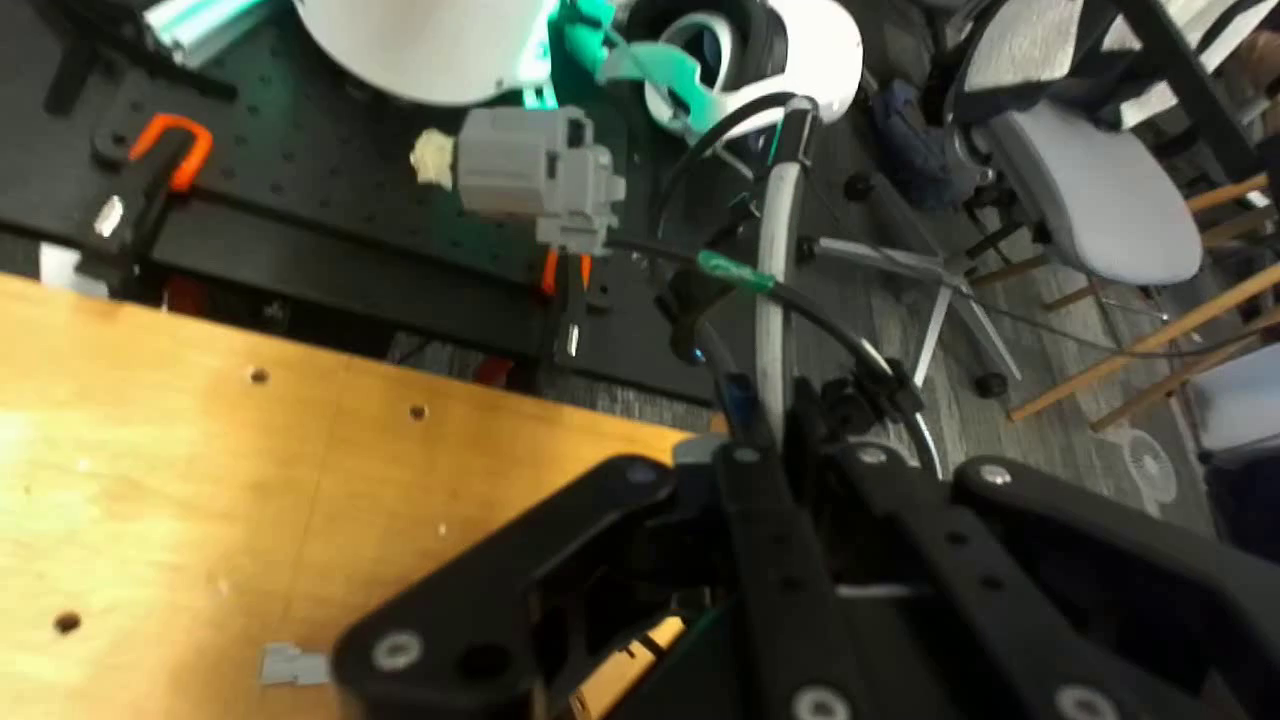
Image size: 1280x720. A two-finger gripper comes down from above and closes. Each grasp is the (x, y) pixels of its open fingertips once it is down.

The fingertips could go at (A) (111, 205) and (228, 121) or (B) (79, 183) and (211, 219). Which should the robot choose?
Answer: B

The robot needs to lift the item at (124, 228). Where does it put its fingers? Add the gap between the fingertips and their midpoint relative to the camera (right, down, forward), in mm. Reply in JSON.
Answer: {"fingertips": [[99, 180], [196, 211]], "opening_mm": 44, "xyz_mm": [-254, -86, 378]}

